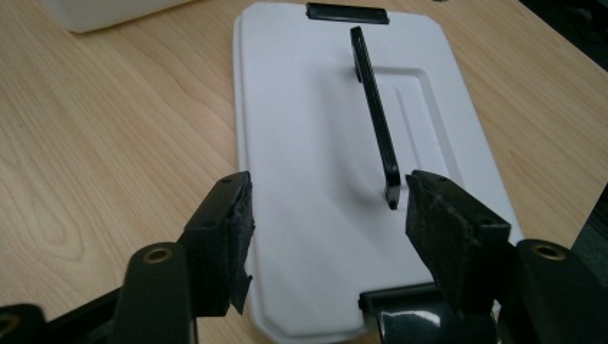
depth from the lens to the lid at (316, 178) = 187 mm.
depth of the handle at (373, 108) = 173 mm.
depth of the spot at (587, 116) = 300 mm.
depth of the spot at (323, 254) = 171 mm.
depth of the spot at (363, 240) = 178 mm.
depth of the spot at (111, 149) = 197 mm.
